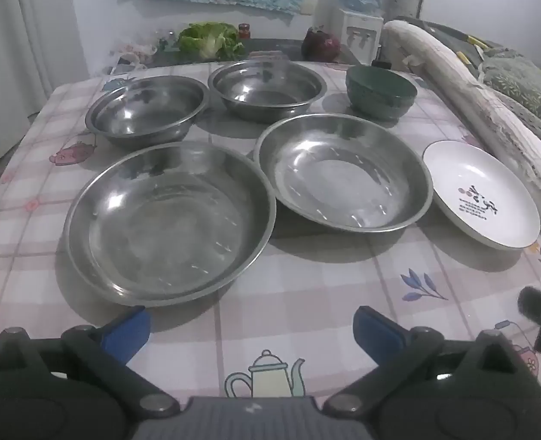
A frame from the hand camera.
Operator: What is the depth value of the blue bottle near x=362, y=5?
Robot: About 159.1 cm.
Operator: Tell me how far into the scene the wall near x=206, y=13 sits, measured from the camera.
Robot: About 179.4 cm.
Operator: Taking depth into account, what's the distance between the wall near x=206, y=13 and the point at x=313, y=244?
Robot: About 209.7 cm.
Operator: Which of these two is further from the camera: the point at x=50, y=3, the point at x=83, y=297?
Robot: The point at x=50, y=3.
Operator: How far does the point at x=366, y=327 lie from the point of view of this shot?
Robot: About 12.3 cm.
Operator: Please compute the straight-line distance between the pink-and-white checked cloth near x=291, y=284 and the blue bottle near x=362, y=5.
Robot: About 198.4 cm.
